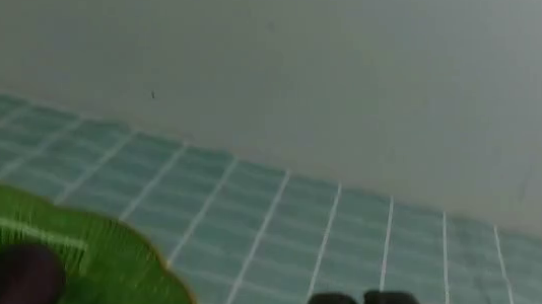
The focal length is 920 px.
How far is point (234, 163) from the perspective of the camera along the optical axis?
0.81 meters

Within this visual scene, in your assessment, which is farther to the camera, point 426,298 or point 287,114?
point 287,114

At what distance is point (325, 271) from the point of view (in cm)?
65.6

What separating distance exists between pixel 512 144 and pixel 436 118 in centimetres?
6.9

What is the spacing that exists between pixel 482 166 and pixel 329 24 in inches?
7.27

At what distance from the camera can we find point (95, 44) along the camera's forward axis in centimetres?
83.1

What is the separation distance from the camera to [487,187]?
80.8 centimetres

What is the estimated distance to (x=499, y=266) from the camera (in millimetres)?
728

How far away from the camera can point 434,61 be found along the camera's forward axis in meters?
0.77

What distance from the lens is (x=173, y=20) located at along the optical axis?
0.81 metres

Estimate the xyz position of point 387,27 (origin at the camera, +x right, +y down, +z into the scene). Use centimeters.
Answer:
(9.7, -10.4, 76.4)

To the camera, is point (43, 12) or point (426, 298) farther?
point (43, 12)

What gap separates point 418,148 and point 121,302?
0.36m

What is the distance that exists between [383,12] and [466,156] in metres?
0.15

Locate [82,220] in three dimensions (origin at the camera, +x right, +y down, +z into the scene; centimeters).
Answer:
(-11.3, 4.1, 56.9)

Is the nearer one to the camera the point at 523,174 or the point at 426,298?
the point at 426,298

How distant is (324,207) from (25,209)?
0.28 metres

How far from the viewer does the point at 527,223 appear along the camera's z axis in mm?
814

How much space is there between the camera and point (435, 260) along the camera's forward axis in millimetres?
710

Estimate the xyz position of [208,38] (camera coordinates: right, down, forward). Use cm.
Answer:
(-5.4, -10.0, 80.6)

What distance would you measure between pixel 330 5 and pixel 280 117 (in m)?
0.11
